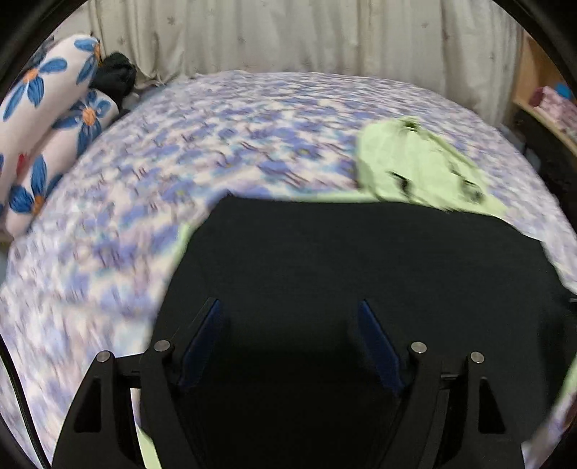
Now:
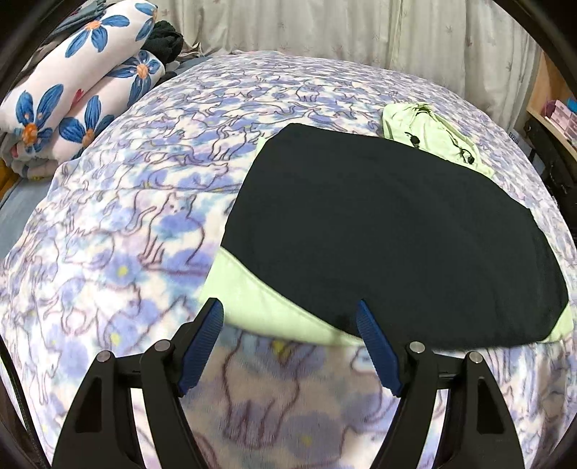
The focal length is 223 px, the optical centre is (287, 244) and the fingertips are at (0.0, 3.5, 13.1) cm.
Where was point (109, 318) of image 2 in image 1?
out of view
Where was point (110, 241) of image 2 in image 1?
[54, 370]
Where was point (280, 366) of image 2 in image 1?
out of view
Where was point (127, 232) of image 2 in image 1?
[63, 364]
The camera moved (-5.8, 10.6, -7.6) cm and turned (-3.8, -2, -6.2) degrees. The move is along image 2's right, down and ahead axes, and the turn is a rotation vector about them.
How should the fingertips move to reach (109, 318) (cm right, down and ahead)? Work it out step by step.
Match in image 1: out of view, so can't triangulate
Depth by eye ≈ 15.0 cm
Right of the camera ≈ -16.6 cm
Down from the camera ≈ 6.9 cm
Offset = (right, down, depth) - fingertips = (-16.6, 6.9, 15.0) - (0.0, 3.5, 13.1) = (-16.6, 3.4, 1.9) cm
Is that point where the fingertips would close? no
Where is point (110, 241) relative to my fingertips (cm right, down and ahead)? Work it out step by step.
Match in image 1: (54, 370)
Lens distortion: too large to triangulate
Depth by eye ≈ 19.7 cm
Right of the camera ≈ -20.3 cm
Down from the camera ≈ -0.4 cm
Offset = (right, down, depth) - fingertips = (-20.3, -0.4, 19.7) - (0.0, 3.5, 13.1) = (-20.3, -3.9, 6.6) cm
Is that point where the fingertips would close? no
